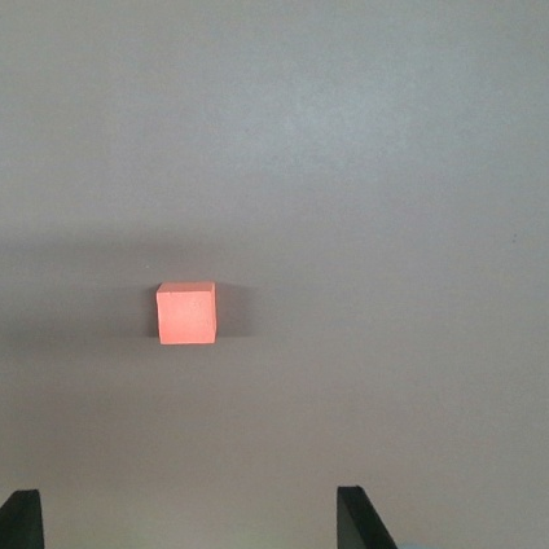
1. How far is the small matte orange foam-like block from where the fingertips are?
39 cm.
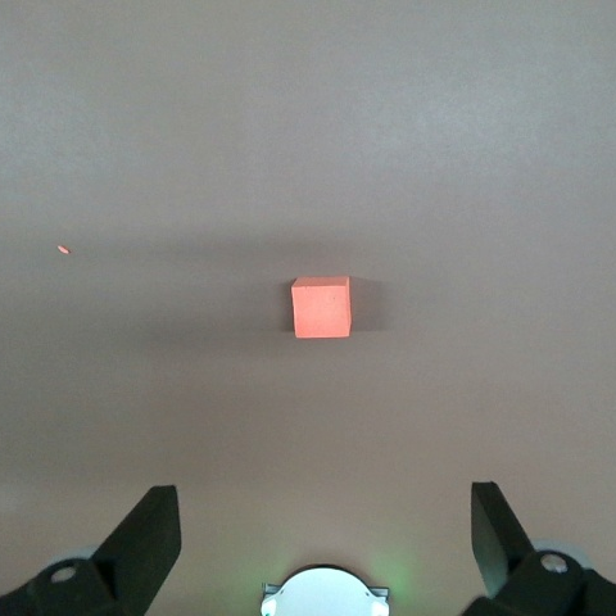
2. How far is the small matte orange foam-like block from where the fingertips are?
40 cm.
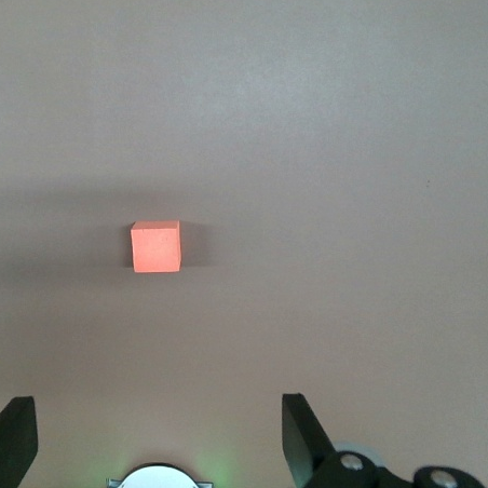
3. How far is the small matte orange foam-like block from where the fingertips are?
40 cm.
